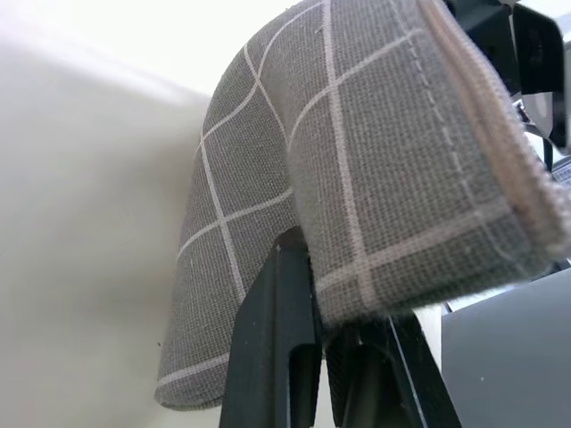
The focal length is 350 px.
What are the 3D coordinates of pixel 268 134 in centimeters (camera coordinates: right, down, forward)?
(-0.5, -2.7, 11.5)

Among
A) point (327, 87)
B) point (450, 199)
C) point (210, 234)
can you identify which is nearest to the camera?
point (450, 199)

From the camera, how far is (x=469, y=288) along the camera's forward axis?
0.179 feet

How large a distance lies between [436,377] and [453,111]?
4.5cm

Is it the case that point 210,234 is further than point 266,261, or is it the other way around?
point 210,234

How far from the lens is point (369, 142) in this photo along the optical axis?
66 millimetres

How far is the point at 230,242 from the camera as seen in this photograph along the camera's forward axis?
0.105 metres

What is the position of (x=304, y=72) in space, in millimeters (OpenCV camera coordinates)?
(5, -36, 87)

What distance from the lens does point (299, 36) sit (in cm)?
9.7

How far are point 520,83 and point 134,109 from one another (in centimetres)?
19.5

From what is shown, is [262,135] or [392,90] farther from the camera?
[262,135]

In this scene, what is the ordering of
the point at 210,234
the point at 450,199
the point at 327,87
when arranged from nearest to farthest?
the point at 450,199
the point at 327,87
the point at 210,234

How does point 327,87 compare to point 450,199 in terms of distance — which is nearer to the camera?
point 450,199

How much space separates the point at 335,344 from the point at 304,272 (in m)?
0.014

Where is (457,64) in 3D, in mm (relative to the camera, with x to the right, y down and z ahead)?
(31, -27, 63)

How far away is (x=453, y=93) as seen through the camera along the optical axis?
0.062 meters

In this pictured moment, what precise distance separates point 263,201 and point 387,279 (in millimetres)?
57

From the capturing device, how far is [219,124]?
0.426 ft

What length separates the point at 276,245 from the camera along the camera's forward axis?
2.92 inches

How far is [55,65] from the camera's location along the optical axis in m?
0.172

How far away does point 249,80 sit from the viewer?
0.127 m

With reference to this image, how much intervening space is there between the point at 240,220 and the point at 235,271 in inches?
0.65

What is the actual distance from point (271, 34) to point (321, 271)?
8.9 cm
